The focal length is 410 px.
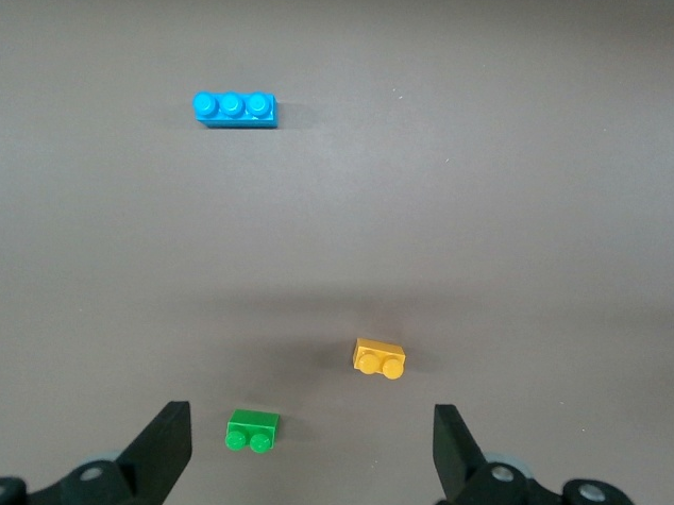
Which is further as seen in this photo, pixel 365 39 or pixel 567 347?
pixel 567 347

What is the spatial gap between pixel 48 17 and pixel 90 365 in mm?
451

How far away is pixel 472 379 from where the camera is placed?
57.1 cm

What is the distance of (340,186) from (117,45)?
333 millimetres

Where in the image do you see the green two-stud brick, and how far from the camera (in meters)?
(253,432), 0.531 meters

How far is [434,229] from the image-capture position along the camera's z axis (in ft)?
1.80

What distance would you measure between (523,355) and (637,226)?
232 mm

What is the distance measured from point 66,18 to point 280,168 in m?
0.32

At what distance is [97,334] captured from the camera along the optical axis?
0.56 meters

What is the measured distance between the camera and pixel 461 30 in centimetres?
52.3

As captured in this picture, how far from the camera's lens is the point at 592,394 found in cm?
57.5

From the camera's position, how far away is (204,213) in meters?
0.54

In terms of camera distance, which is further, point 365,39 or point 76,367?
point 76,367

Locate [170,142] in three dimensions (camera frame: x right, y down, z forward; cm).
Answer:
(-21.6, -14.2, 53.4)

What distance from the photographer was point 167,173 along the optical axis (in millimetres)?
538

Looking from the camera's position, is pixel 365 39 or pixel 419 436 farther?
pixel 419 436

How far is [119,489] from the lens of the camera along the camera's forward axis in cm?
10.0

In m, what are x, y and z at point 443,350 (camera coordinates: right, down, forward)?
(0.148, 0.135, 0.566)
